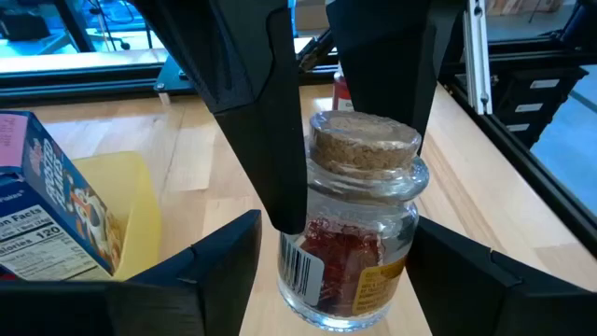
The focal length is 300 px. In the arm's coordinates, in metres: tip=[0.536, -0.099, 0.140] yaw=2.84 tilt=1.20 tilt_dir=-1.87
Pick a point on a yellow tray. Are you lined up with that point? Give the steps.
Yellow tray: at (115, 172)
Where the gripper would land, going straight down: (329, 223)
Error right in the picture ≈ -0.168 m
Error up in the picture ≈ 0.119 m
Picture right, in the arm's axes = (cos(yaw), sin(yaw)) = (cos(2.84), sin(2.84)) = (-0.955, 0.297)
Picture up, in the arm's axes = (-sin(yaw), cos(yaw)) = (-0.297, -0.955)
Move = error right × picture right + error up × picture up = -0.168 × (-0.955, 0.297) + 0.119 × (-0.297, -0.955) = (0.125, -0.164) m
Target = tip + move = (0.536, -0.099) + (0.125, -0.164) = (0.661, -0.263) m
Length of the move = √(0.125² + (-0.164)²) = 0.206 m
Lined up (within 0.02 m)? 0.206 ≥ 0.02, so no
